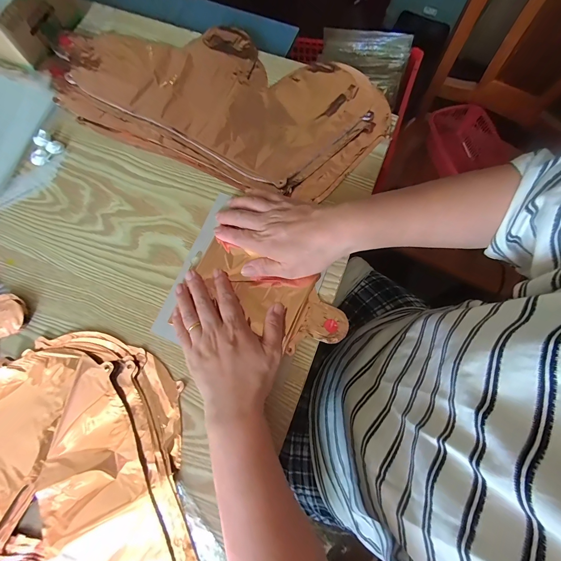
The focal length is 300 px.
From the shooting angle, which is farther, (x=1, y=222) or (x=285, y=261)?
(x=1, y=222)

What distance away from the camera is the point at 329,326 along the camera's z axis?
335mm

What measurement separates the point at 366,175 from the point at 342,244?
146mm

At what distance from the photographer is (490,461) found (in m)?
0.185

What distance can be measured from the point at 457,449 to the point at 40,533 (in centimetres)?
39.4

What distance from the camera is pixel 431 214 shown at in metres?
0.289

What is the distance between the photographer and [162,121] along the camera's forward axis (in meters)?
0.410

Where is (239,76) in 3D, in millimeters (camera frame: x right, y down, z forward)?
(-59, -292, 423)

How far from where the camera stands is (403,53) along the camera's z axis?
69.4 cm

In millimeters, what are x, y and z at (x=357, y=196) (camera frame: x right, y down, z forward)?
(98, -107, 379)

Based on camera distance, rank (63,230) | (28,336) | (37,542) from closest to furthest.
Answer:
(37,542) → (28,336) → (63,230)

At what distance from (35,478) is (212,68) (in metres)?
0.543

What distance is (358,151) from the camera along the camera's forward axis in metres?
0.395

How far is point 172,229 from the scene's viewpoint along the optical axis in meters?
0.374

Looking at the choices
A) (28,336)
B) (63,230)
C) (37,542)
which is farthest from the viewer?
(63,230)

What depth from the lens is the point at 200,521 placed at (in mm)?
294

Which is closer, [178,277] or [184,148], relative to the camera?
[178,277]

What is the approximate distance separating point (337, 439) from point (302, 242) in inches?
10.62

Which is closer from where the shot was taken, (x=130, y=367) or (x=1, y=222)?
(x=130, y=367)

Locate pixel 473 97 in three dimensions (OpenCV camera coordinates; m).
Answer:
(0.499, -0.472, 0.762)

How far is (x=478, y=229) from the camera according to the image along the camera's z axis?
0.988 feet

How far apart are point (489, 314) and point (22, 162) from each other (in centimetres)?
59.0

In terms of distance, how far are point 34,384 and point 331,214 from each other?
0.369 m
